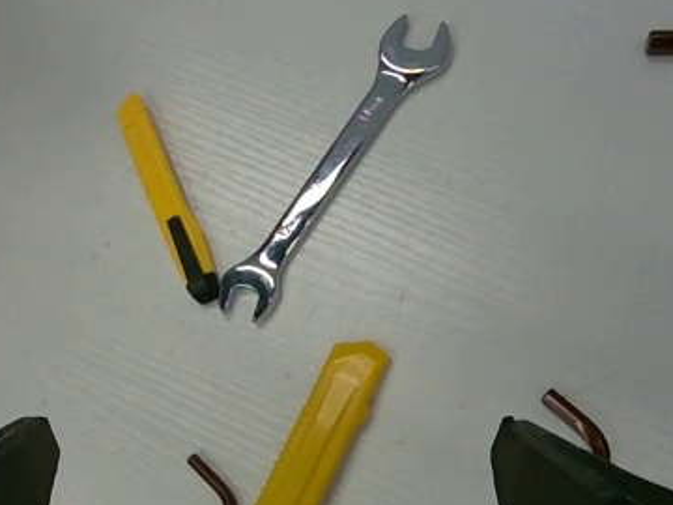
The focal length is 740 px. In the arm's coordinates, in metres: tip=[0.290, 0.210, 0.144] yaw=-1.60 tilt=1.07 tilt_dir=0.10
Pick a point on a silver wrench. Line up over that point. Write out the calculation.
Silver wrench: pixel (406, 68)
Going straight down, the gripper lands at: (358, 456)
Offset right in the picture ~ 0.025 m
Offset up in the picture ~ 0.157 m
Picture right, in the arm's axes = (cos(yaw), sin(yaw)) = (cos(-1.60), sin(-1.60)) = (-0.029, -1.000)
Picture up, in the arm's axes = (-sin(yaw), cos(yaw)) = (1.000, -0.029)
Move = offset right * picture right + offset up * picture up = 0.025 * (-0.029, -1.000) + 0.157 * (1.000, -0.029) = (0.156, -0.030) m
Goal = tip + move = (0.290, 0.210) + (0.156, -0.030) = (0.446, 0.180) m
Distance to move = sqrt(0.156**2 + (-0.030)**2) = 0.159 m
Lined up to begin with (within 0.02 m)? 0.159 >= 0.02, so no
